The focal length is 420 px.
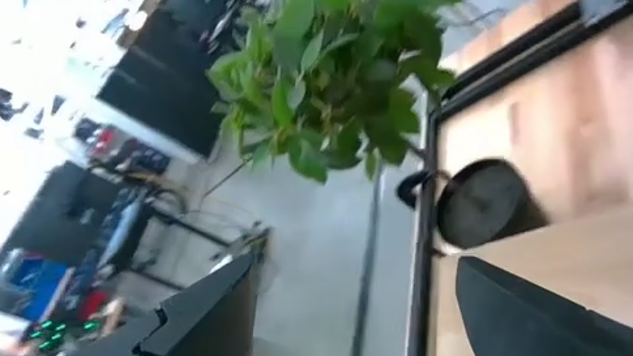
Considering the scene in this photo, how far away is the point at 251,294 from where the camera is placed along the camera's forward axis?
96mm

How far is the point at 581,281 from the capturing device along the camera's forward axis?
302 mm

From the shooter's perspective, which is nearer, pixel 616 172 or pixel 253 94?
pixel 253 94

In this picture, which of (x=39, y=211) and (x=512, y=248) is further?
(x=39, y=211)

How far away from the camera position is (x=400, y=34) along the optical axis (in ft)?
1.054

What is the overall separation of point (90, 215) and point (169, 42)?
93.41 inches

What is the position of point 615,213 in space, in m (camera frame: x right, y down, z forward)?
(0.223, 0.026, 0.310)

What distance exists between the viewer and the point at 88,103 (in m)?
4.081

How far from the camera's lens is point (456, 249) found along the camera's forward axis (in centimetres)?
50.3

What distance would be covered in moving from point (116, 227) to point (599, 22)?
8.970 feet

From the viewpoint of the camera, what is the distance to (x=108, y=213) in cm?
268.1

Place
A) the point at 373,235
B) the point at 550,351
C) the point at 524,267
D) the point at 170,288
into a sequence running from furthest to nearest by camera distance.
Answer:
the point at 170,288 → the point at 373,235 → the point at 524,267 → the point at 550,351

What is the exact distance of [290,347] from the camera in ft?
7.461

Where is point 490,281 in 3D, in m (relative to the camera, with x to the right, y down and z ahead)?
(0.036, 0.022, 0.087)

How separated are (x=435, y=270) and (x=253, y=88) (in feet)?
1.328

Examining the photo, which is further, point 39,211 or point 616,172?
point 39,211

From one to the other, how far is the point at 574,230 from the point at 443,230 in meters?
0.210

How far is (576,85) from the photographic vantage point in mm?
587

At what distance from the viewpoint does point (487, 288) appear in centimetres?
8.8

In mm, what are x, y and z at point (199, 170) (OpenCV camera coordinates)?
(-1296, -83, 4689)

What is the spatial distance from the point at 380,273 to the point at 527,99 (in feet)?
4.821

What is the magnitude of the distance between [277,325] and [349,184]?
0.954 meters

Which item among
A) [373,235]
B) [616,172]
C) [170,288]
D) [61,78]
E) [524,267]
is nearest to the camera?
[524,267]
